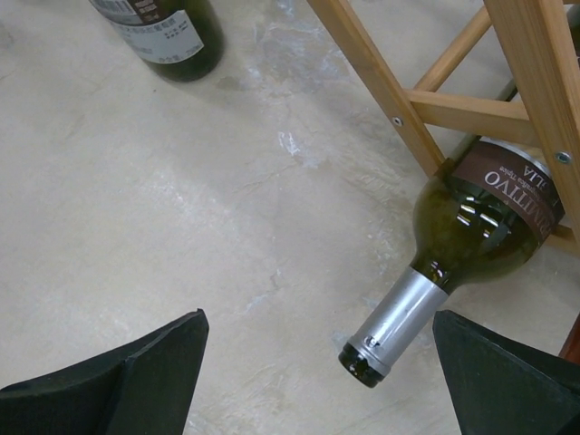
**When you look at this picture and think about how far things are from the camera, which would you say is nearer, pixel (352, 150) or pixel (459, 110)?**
pixel (459, 110)

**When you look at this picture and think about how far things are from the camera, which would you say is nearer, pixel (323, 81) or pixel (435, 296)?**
pixel (435, 296)

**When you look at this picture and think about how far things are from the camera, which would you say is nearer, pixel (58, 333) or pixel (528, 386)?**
pixel (528, 386)

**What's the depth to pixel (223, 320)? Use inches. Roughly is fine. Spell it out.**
thirteen inches

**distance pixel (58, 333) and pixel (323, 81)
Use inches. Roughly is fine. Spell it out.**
twelve inches

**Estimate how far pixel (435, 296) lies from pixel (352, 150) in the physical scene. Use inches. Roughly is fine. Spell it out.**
six inches

